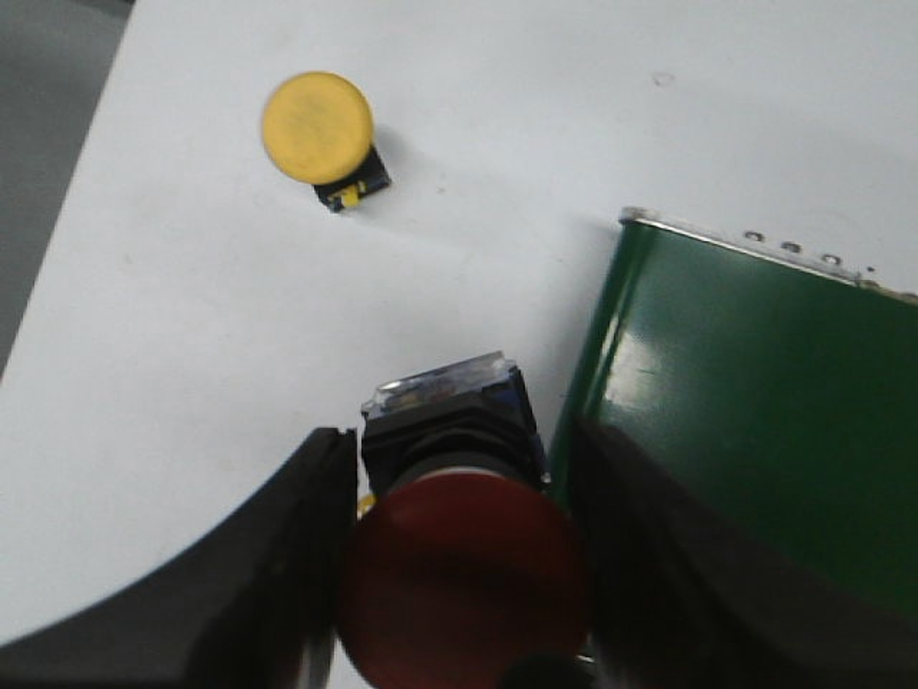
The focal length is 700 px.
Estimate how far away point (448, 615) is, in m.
0.098
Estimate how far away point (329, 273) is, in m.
0.314
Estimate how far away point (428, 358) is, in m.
0.314
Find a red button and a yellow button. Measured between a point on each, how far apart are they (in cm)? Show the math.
Red button: at (464, 573), depth: about 9.8 cm
Yellow button: at (317, 127), depth: about 24.0 cm
Offset across the image: about 11.1 cm
Depth offset = 24.0 - 9.8 = 14.2 cm
Total distance = sqrt(offset across the image^2 + depth offset^2) = sqrt(11.1^2 + 14.2^2) = 18.0 cm
